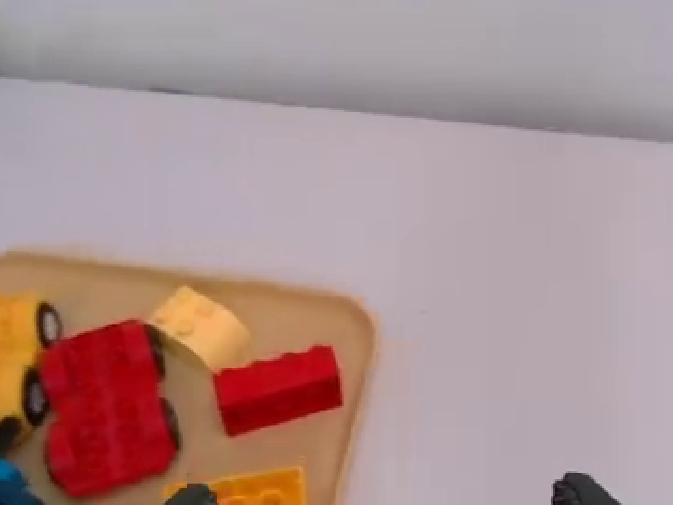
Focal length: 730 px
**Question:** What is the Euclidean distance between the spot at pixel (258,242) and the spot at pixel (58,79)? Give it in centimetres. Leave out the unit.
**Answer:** 28.9

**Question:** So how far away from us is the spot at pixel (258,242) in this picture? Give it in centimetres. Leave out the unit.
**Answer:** 48.2

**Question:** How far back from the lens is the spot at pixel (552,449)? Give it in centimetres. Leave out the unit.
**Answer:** 36.7

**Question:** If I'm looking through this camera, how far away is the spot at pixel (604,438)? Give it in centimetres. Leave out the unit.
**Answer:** 36.9

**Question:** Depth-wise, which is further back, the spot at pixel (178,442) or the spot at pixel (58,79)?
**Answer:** spot at pixel (58,79)

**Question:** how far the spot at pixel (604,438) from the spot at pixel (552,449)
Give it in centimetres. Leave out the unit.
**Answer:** 2.9

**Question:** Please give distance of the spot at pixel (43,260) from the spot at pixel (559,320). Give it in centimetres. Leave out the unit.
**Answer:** 32.6

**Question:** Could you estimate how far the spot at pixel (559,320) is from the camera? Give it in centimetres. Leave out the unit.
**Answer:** 42.1

